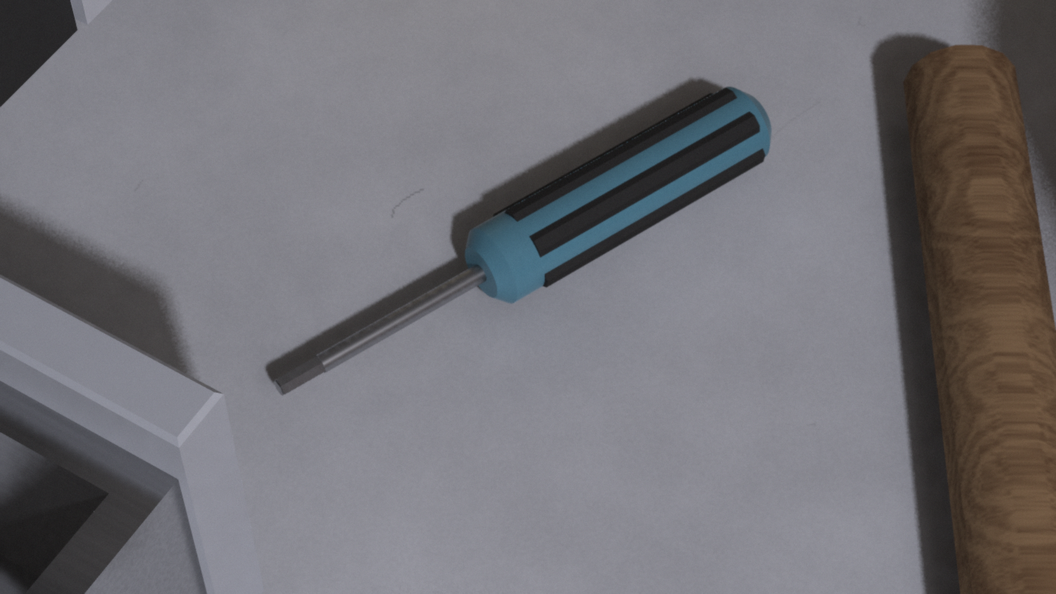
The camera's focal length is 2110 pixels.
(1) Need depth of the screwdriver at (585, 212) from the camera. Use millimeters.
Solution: 439
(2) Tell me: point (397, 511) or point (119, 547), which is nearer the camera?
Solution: point (119, 547)
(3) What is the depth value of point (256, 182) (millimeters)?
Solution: 467
